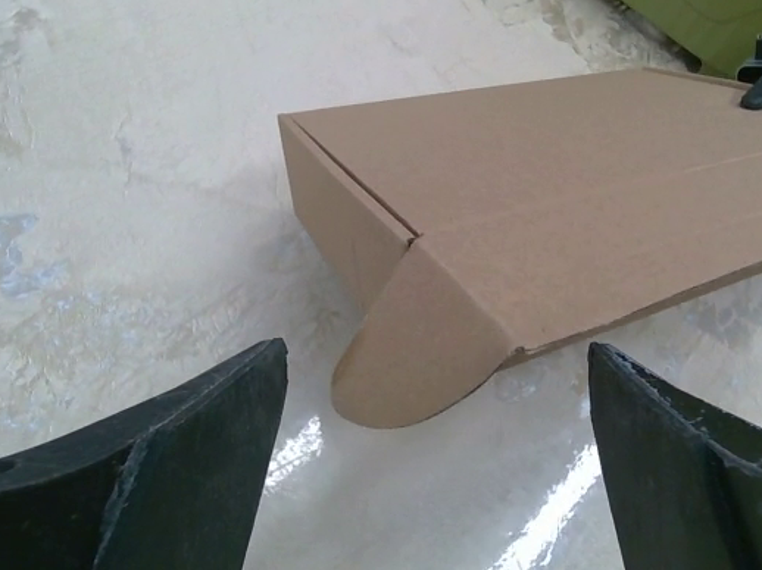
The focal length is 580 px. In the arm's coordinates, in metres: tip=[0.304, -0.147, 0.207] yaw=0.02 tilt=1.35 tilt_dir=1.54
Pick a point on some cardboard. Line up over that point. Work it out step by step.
Cardboard: at (497, 225)
Where the gripper would land: (431, 360)
Error right in the picture ~ 0.021 m
Error up in the picture ~ 0.049 m
Picture right, in the arm's axes = (cos(yaw), sin(yaw)) = (cos(0.02), sin(0.02)) = (1.000, 0.020)
Picture up, in the arm's axes = (-sin(yaw), cos(yaw)) = (-0.020, 1.000)
Move = error right * picture right + error up * picture up = 0.021 * (1.000, 0.020) + 0.049 * (-0.020, 1.000) = (0.020, 0.049) m
New position = tip + move = (0.304, -0.147) + (0.020, 0.049) = (0.324, -0.098) m
Length of the move = sqrt(0.020**2 + 0.049**2) = 0.053 m
Already lined up (within 0.02 m)? 0.053 >= 0.02, so no
